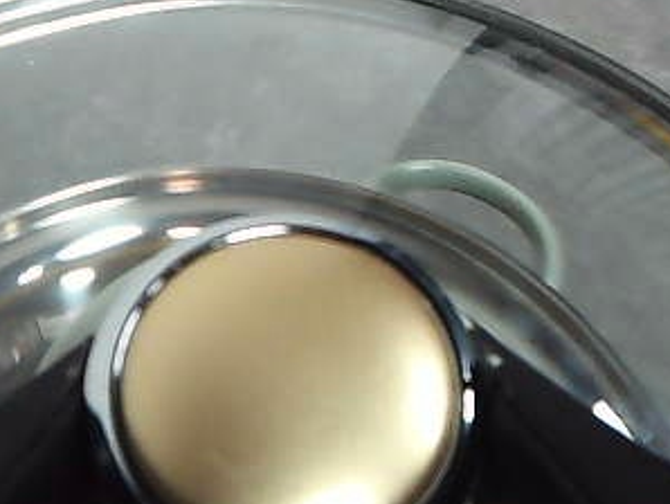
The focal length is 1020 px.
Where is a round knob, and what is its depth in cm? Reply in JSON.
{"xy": [291, 385], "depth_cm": 10.4}
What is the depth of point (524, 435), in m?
0.102
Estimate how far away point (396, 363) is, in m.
0.107
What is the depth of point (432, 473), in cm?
10.0
